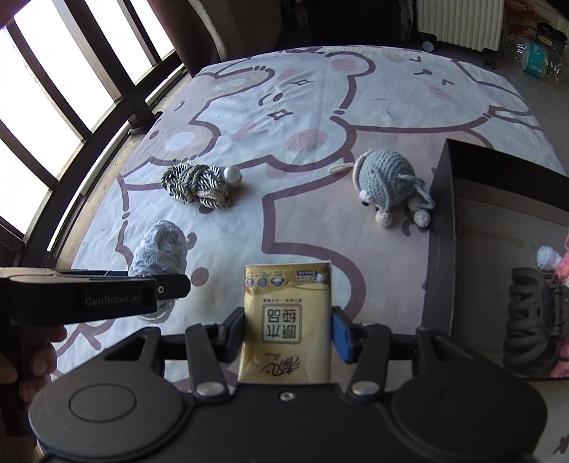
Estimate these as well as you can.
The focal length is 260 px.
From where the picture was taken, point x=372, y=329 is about 8.8 cm away.
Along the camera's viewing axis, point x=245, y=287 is 13.4 cm out.
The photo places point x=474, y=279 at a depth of 18.0 cm.
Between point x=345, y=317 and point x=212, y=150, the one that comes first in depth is point x=345, y=317.
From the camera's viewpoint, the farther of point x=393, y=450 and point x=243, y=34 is point x=243, y=34.
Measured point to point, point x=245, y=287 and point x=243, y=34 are 74.1 cm apart.
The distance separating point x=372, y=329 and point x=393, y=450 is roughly 5.3 cm.
